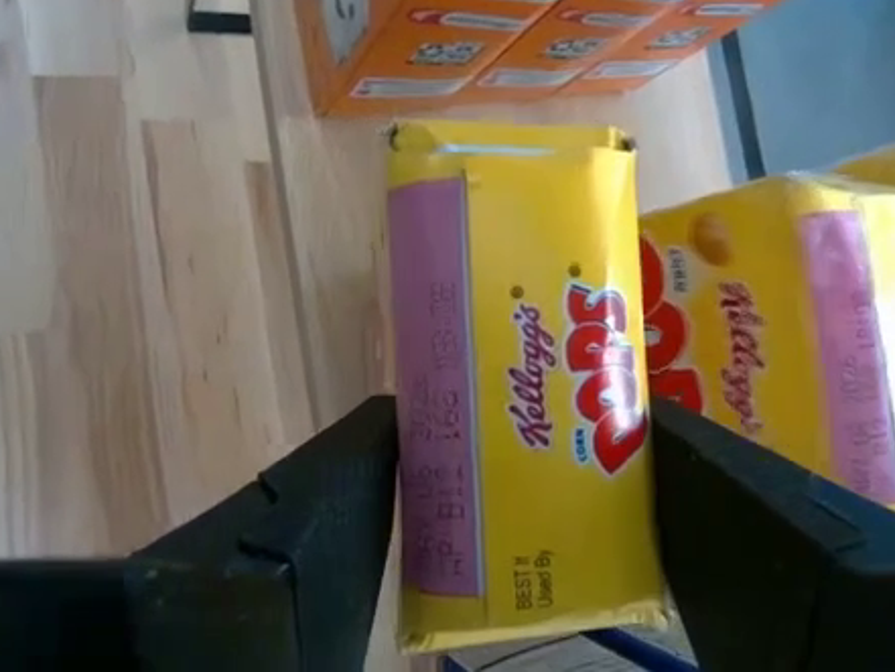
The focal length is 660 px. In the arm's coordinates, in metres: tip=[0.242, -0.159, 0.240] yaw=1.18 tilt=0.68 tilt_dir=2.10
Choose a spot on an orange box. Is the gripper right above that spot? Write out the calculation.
Orange box: pixel (415, 9)
Spot straight below the gripper: (525, 419)
Error right in the picture ≈ -0.009 m
Error up in the picture ≈ 0.092 m
Picture right, in the arm's axes = (cos(yaw), sin(yaw)) = (cos(1.18), sin(1.18)) = (0.381, 0.925)
Picture up, in the arm's axes = (-sin(yaw), cos(yaw)) = (-0.925, 0.381)
Move = error right * picture right + error up * picture up = -0.009 * (0.381, 0.925) + 0.092 * (-0.925, 0.381) = (-0.089, 0.027) m
New position = tip + move = (0.242, -0.159) + (-0.089, 0.027) = (0.153, -0.132) m
Distance to move = sqrt((-0.089)^2 + 0.027^2) = 0.093 m
Lined up (within 0.02 m)? 0.093 >= 0.02, so no
